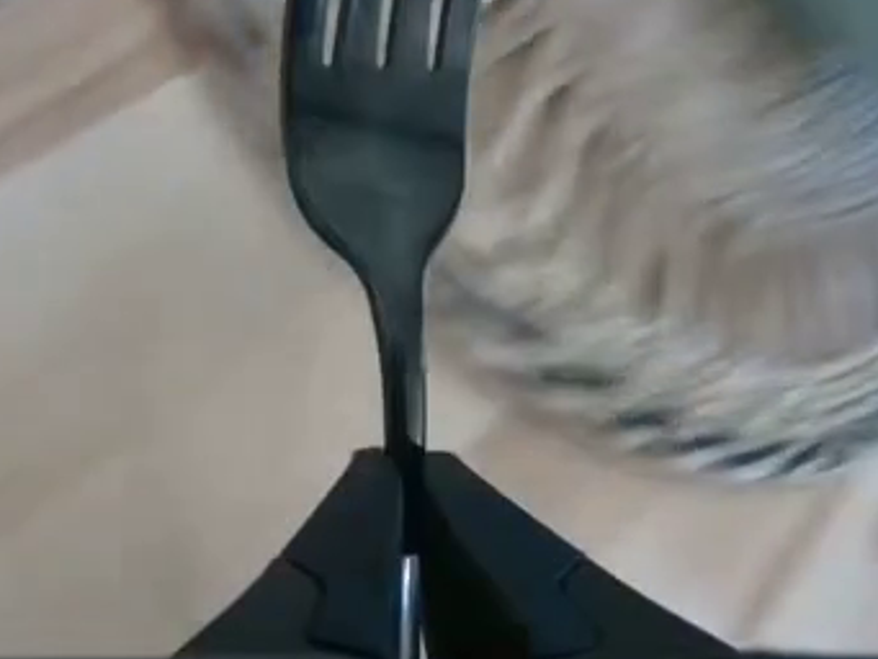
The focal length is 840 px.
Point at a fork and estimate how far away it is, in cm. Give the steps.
Location: (374, 70)
Endpoints: (286, 165), (462, 186)
Span in pixels = sqrt((462 - 286)^2 + (186 - 165)^2) = 177 px
Real span: about 2.3 cm
Depth = focal length * real span / span in pixels = 840 * 2.3 / 177 = 10.9 cm
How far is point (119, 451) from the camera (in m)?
0.143
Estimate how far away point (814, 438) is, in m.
0.256
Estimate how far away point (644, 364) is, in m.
0.209
